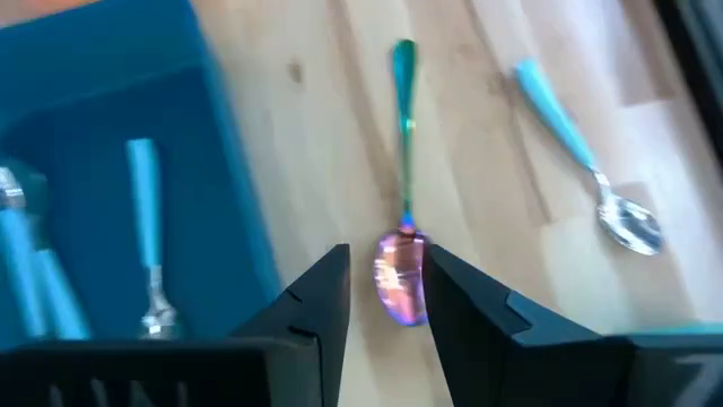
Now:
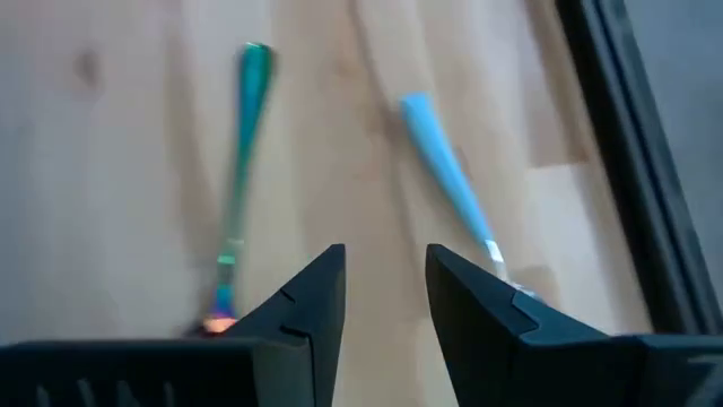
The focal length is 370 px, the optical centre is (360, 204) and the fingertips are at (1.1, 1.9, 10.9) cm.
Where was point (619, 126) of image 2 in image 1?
[703, 66]
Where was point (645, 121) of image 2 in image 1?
out of view
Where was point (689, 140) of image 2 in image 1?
out of view
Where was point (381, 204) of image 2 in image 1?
[505, 146]
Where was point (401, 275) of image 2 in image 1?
[525, 196]
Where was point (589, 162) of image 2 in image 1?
[674, 97]
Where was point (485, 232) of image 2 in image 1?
[588, 159]
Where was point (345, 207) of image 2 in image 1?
[479, 151]
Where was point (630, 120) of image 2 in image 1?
[714, 59]
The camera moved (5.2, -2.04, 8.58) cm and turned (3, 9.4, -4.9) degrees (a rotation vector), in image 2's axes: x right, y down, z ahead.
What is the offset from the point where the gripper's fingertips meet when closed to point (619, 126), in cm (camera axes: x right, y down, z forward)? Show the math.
Match in image 1: (703, 66)
Lens distortion: small, but the parallax is too slight for a reliable depth
Estimated depth: about 21.7 cm
Right of the camera: about 15.4 cm
Down from the camera: about -4.7 cm
From the fingertips = (right, down, depth) - fingertips = (15.4, -4.7, 21.7) - (1.1, 1.9, 10.9) = (14.3, -6.6, 10.8) cm
Between the fingers? no
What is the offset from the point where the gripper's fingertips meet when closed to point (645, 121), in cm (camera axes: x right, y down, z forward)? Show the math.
Match in image 1: out of view, so can't triangulate
Estimated depth: about 22.0 cm
Right of the camera: about 17.2 cm
Down from the camera: about -5.0 cm
From the fingertips = (right, down, depth) - fingertips = (17.2, -5.0, 22.0) - (1.1, 1.9, 10.9) = (16.1, -6.9, 11.1) cm
Between the fingers? no
